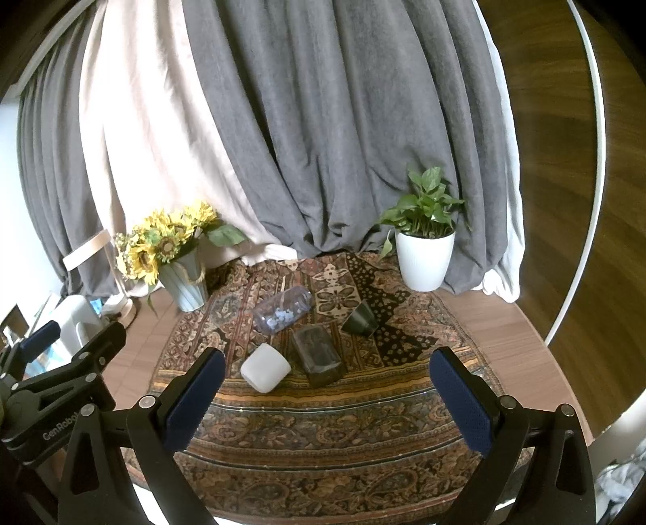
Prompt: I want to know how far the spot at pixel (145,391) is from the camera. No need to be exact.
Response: 0.38 m

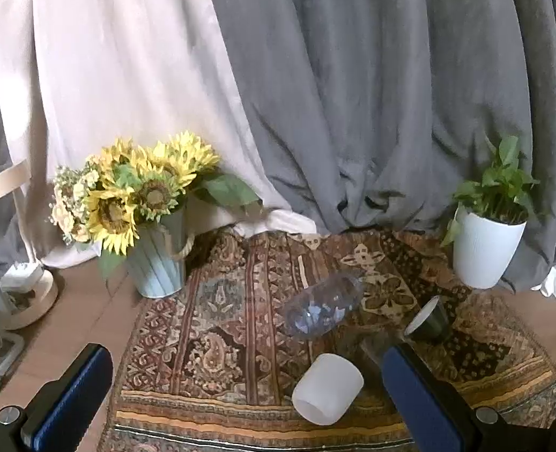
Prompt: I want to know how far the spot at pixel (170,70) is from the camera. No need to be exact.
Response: 0.50 m

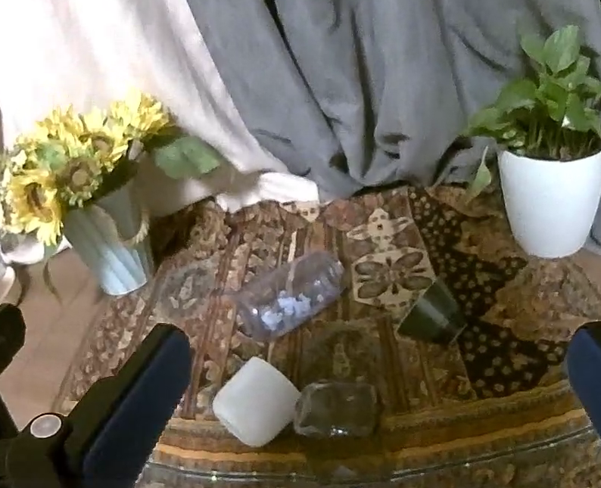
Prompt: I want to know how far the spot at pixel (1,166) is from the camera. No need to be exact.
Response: 0.53 m

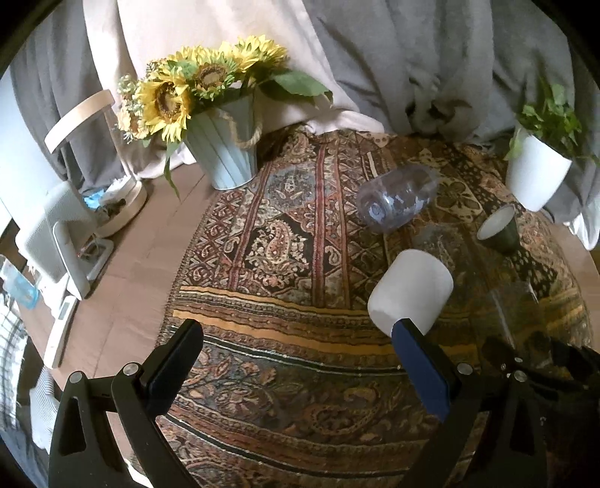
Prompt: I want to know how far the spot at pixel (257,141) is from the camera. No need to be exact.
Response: 0.35 m

